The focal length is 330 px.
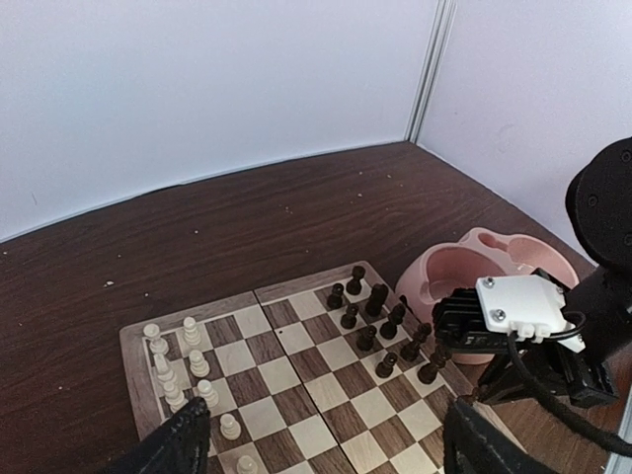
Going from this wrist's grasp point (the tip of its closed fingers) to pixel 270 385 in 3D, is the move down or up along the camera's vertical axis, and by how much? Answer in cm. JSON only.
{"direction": "down", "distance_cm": 6.3}

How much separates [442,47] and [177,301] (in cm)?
82.3

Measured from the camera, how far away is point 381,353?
0.301m

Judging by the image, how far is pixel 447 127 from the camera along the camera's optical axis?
0.792m

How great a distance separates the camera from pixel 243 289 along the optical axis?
0.368 metres

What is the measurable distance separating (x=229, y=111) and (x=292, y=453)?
0.519 m

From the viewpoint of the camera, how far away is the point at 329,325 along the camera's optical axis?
1.044 feet

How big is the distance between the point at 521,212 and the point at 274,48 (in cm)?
60.0

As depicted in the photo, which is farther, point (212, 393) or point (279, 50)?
point (279, 50)

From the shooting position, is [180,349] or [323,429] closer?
[323,429]

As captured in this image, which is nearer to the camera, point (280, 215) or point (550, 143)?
point (280, 215)

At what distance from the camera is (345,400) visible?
10.16 inches

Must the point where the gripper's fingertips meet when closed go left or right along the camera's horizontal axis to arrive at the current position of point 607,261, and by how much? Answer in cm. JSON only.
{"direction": "right", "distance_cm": 11.9}

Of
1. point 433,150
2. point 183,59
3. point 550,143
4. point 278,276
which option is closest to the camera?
point 278,276

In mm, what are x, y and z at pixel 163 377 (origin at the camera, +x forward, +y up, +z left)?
(226, -103, 126)

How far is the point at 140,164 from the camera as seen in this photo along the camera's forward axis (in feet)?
1.571

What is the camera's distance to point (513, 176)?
26.93 inches

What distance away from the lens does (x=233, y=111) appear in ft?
1.745

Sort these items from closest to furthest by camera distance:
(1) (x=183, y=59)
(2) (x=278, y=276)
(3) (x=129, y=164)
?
(2) (x=278, y=276), (1) (x=183, y=59), (3) (x=129, y=164)

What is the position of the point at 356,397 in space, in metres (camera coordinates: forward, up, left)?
(0.262, -0.128, -0.027)

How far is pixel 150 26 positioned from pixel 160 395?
1.545 feet

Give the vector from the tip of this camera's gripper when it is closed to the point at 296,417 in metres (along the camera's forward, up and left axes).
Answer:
(0.148, -0.083, 0.024)

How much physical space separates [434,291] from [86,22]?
0.593m

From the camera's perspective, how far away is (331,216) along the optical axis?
19.95 inches

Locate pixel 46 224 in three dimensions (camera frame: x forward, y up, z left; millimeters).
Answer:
(393, 34, 434)

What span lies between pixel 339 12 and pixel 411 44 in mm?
239

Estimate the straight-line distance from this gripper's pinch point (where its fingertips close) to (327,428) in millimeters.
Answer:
170
